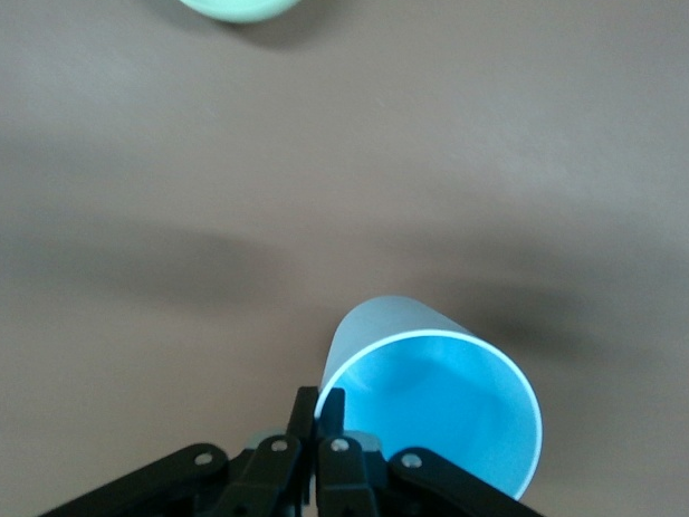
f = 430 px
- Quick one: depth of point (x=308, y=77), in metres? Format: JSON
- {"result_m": 0.364}
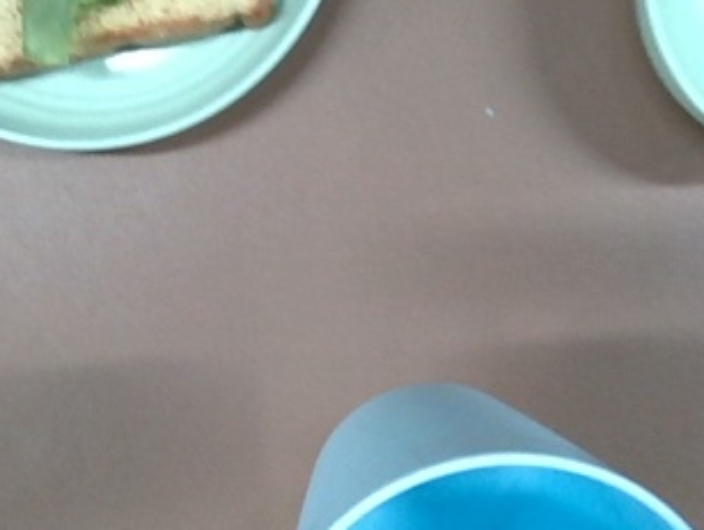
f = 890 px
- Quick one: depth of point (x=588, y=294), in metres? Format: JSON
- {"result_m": 0.358}
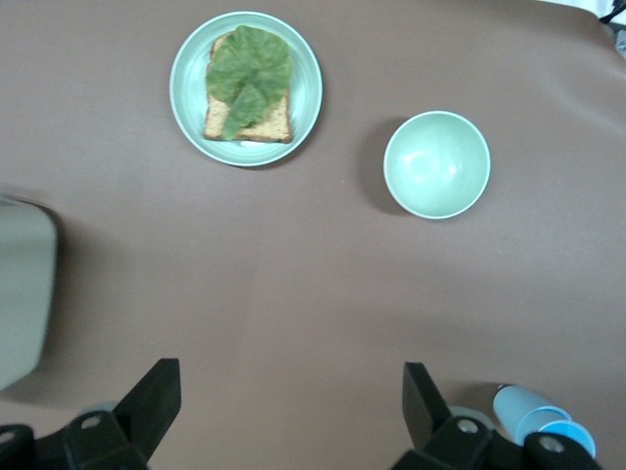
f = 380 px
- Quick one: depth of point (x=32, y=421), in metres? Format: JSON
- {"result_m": 0.552}
